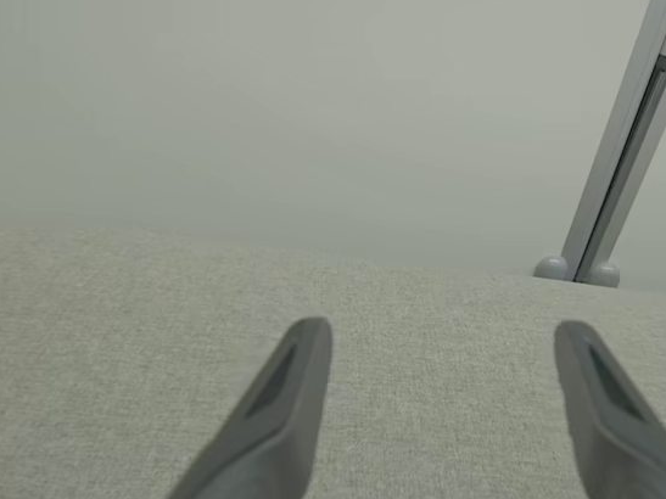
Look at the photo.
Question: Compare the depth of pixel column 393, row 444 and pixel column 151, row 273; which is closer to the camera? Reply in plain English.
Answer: Pixel column 393, row 444, I think.

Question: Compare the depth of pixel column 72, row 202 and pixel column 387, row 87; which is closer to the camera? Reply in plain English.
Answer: Pixel column 387, row 87, I think.

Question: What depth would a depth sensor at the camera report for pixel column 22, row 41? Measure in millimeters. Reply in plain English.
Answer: About 639 millimetres from the camera.

